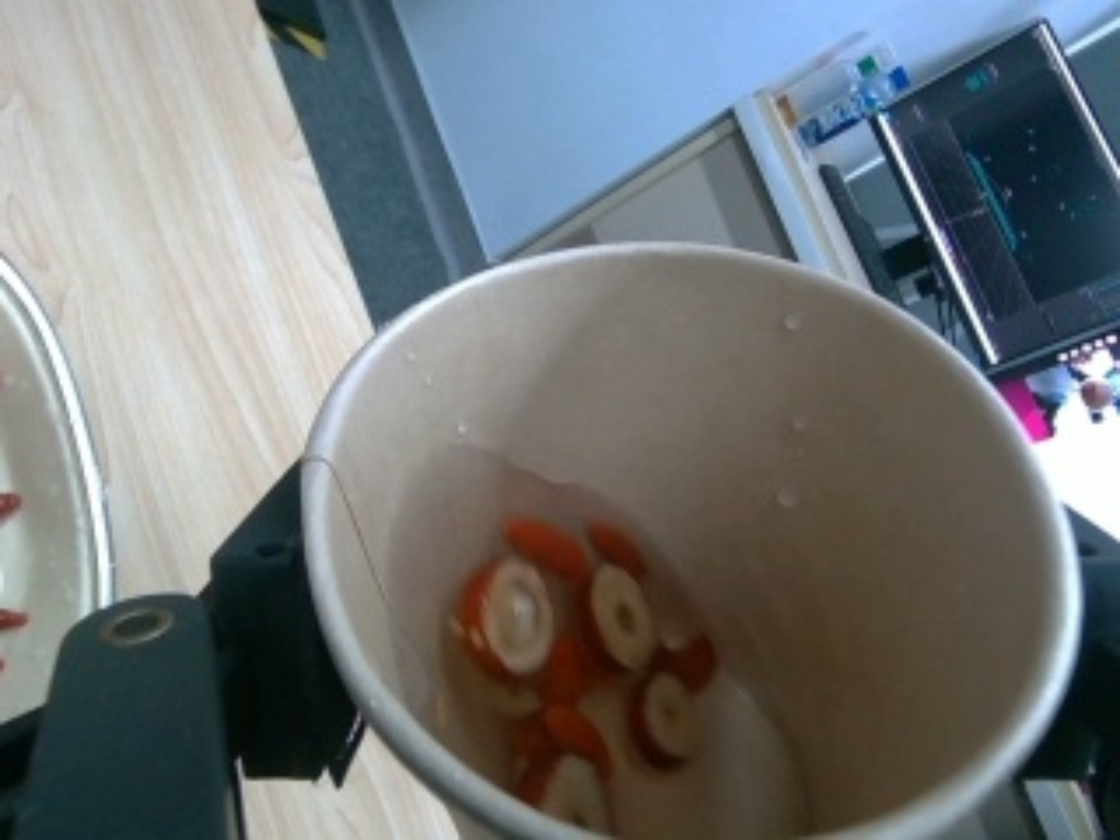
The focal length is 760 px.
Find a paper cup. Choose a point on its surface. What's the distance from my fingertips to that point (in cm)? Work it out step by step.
Where the fingertips would meet: at (632, 464), depth ≈ 11.2 cm
Paper cup: at (680, 390), depth ≈ 11.7 cm
Ahead = object depth - fingertip depth = 11.7 - 11.2 = 0.5 cm
Right of the fingertips ≈ 0.8 cm
Down from the fingertips ≈ -1.1 cm
Straight-line distance = √(ahead² + right² + down²) = √(0.5² + 0.8² + (-1.1)²) = 1.4 cm
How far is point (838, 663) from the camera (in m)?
0.105
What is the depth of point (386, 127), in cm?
166.8
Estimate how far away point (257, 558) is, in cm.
6.9
